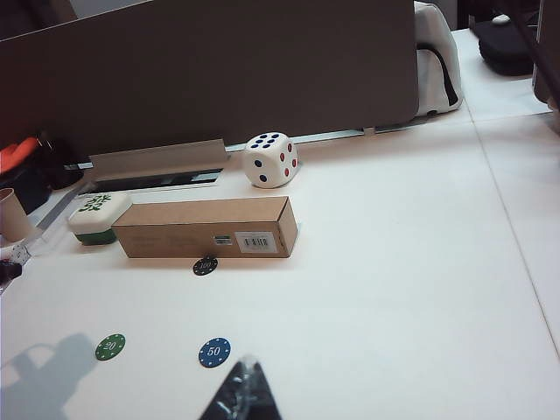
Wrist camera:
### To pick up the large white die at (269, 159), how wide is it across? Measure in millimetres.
107mm

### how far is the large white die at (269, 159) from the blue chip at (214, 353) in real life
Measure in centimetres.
36.5cm

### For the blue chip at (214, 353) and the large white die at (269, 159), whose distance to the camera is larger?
the large white die

